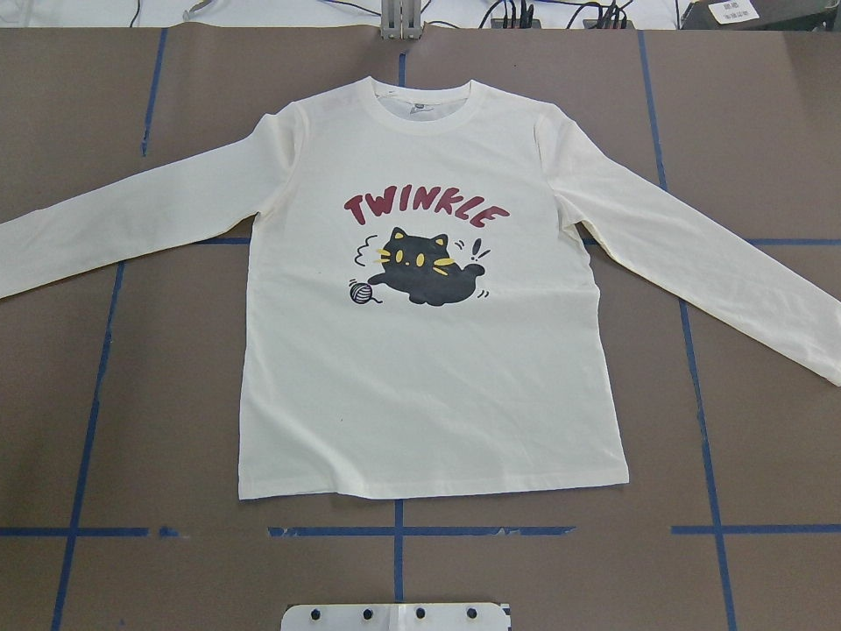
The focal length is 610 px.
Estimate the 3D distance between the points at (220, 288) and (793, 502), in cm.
80.7
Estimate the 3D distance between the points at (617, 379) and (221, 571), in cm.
56.0
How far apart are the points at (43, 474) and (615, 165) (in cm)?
90.6
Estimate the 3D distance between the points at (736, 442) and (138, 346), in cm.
80.4
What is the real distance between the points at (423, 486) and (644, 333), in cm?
37.1
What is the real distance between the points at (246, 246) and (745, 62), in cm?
87.1
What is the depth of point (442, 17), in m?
1.18
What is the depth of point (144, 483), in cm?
77.1
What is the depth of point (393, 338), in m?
0.84
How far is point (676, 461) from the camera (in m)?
0.79
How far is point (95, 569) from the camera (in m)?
0.74
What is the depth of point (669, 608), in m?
0.73
